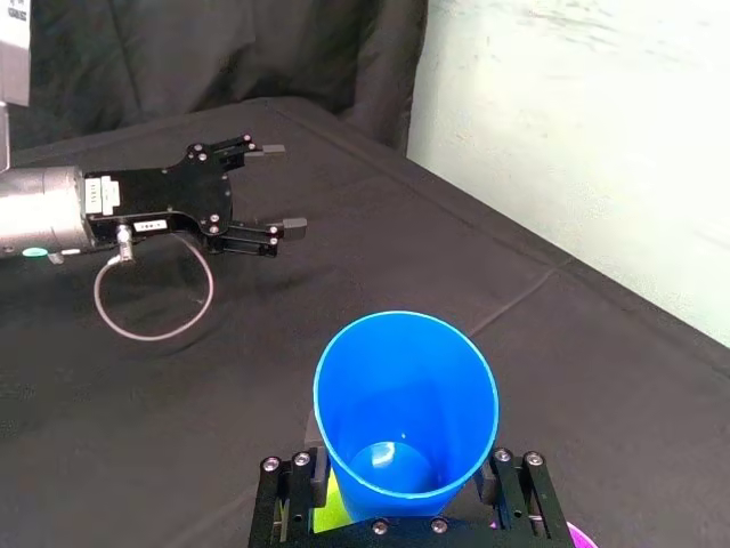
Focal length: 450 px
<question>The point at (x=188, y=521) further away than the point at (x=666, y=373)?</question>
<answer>Nope</answer>
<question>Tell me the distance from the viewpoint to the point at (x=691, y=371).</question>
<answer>38.7 centimeters</answer>
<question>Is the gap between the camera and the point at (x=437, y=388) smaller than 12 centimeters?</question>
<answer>Nope</answer>
